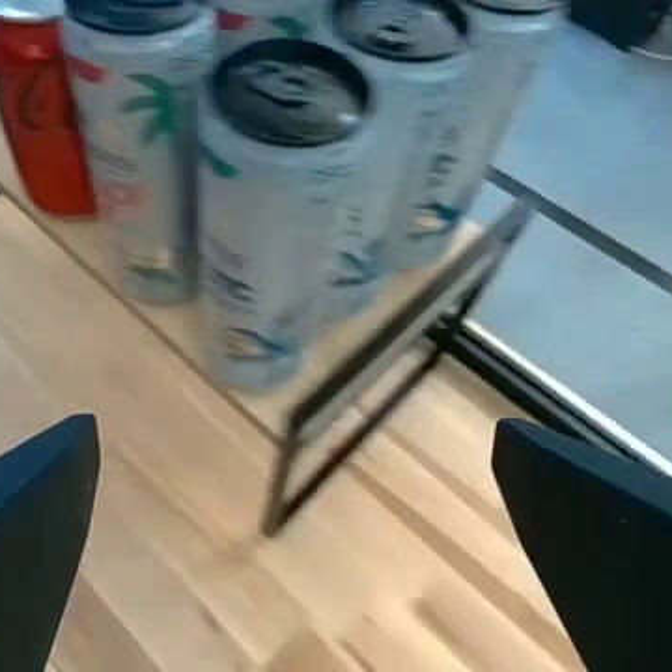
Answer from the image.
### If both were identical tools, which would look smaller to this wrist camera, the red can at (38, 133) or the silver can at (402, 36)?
The red can

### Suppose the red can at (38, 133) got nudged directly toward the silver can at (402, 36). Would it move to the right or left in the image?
Right

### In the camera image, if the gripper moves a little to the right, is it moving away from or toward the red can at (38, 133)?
Away from

